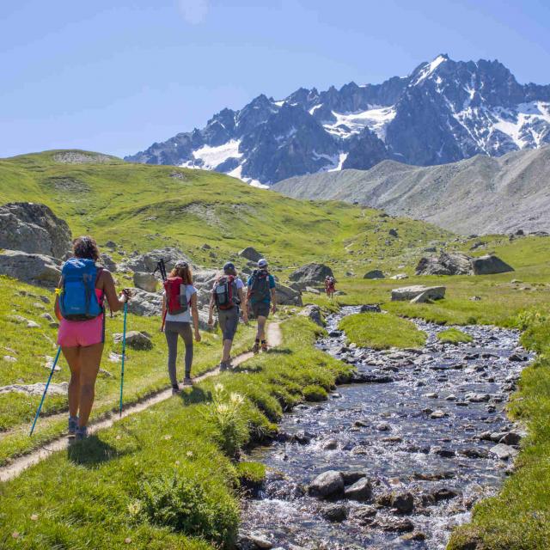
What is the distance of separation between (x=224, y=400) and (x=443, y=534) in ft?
24.0

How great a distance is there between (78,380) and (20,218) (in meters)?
30.0

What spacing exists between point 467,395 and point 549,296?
42857 millimetres

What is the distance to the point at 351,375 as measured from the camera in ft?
78.0

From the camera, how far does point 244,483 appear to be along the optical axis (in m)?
11.9

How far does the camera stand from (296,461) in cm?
1334

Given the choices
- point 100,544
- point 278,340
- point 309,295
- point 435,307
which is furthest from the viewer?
point 309,295

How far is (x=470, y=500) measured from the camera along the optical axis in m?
10.7

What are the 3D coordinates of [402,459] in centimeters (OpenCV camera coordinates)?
(342, 494, 1321)

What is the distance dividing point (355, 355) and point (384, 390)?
8.36 m

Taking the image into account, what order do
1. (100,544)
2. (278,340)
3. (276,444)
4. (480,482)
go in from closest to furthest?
(100,544) < (480,482) < (276,444) < (278,340)

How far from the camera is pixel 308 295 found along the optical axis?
73.4 metres

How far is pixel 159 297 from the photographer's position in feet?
110

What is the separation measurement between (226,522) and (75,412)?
4370mm

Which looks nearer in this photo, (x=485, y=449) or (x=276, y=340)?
(x=485, y=449)

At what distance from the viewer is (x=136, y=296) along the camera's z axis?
33.0 meters

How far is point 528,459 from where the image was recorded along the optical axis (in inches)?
462

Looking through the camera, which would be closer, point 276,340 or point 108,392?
point 108,392

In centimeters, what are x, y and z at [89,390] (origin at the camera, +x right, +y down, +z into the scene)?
(-406, 254, 1081)

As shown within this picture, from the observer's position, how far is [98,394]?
15797 mm

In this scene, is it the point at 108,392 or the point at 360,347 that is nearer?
the point at 108,392

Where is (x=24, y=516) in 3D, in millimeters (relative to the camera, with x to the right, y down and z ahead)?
(-3746, 3605, 7367)

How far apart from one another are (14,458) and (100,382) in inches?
262
